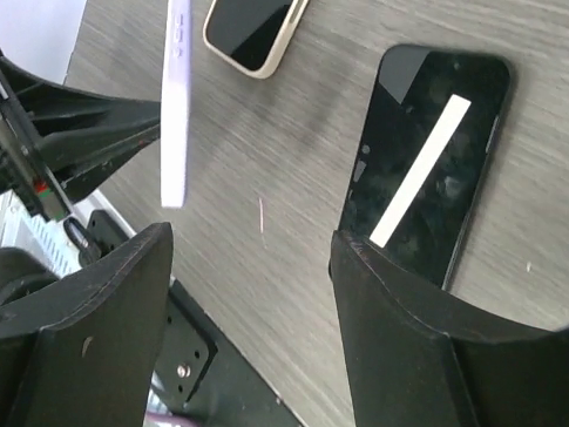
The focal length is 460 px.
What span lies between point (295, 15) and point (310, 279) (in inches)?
6.74

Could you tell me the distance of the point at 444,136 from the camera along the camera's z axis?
0.783 ft

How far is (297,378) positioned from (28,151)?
0.723 ft

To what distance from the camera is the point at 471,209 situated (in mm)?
235

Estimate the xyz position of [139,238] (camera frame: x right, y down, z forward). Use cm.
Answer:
(-4.1, 0.7, 12.9)

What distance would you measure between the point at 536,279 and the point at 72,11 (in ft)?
1.661

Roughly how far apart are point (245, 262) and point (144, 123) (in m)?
0.128

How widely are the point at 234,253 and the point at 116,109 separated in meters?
0.137

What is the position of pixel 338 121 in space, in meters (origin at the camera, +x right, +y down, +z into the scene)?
(0.033, -0.057, 0.284)

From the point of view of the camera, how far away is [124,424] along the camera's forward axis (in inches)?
4.02

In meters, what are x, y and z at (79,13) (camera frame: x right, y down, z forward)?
(-0.222, -0.216, 0.471)

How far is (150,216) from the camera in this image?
40.9 centimetres

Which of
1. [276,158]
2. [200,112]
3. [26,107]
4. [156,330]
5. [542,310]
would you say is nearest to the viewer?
[156,330]

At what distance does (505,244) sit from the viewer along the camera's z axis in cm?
23.3

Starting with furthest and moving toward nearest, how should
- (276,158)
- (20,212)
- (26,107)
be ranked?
(20,212) → (276,158) → (26,107)

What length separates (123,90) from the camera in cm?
42.3

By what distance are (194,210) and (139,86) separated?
13.4 centimetres

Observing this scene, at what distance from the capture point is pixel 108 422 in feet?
0.298

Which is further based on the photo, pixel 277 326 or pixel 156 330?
pixel 277 326

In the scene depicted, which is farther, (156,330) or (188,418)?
(188,418)

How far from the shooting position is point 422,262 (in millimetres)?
252

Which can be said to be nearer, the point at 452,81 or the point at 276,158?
the point at 452,81

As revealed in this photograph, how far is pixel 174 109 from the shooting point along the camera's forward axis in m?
0.191
